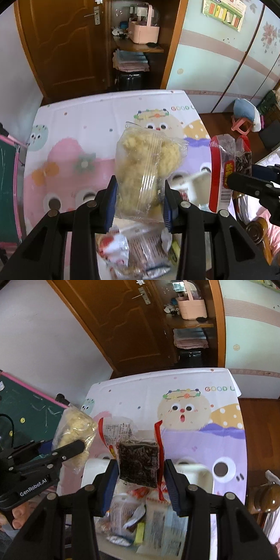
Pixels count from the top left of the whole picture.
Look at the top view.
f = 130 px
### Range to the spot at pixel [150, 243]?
22 cm

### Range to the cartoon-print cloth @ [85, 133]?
40 cm

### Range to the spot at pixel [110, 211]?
8 cm

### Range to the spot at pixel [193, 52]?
72 cm

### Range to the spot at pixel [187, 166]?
37 cm

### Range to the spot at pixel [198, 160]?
39 cm

